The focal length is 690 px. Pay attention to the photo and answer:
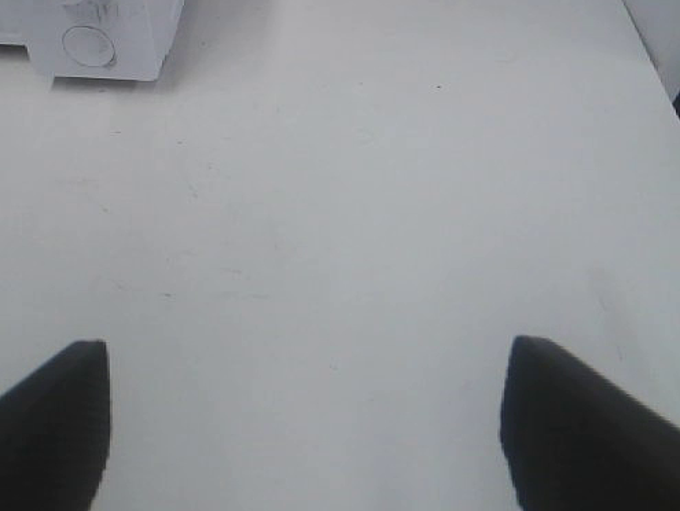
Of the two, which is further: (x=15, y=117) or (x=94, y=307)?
(x=15, y=117)

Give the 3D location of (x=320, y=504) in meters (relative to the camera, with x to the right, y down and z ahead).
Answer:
(-0.010, 0.119, 0.340)

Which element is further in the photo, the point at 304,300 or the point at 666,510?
the point at 304,300

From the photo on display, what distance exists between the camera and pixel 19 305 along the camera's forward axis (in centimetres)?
39.8

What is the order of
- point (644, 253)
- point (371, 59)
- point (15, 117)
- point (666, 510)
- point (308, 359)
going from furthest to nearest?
point (371, 59)
point (15, 117)
point (644, 253)
point (308, 359)
point (666, 510)

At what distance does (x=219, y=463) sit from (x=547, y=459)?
269 mm

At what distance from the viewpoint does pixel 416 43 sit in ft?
1.892

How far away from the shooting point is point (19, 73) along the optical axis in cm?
52.4

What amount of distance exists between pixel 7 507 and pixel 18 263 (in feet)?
1.216

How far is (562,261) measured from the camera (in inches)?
17.38

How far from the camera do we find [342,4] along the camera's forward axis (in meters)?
0.604

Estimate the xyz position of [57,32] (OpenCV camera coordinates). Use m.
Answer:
(-0.199, -0.157, 0.468)

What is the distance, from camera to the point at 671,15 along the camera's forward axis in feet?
1.840

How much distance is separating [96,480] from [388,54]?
0.504 m

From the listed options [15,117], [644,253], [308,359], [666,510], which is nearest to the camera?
[666,510]

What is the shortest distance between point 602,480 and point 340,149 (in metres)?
0.415

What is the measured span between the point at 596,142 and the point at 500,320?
186 mm

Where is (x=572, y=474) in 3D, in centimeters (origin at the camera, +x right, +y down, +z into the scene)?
(3.2, 3.0, 10.0)

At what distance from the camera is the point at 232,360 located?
384 millimetres

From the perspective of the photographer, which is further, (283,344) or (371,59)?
(371,59)

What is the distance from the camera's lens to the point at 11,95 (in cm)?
50.8

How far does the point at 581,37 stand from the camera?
59.5 centimetres

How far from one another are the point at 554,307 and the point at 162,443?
236mm
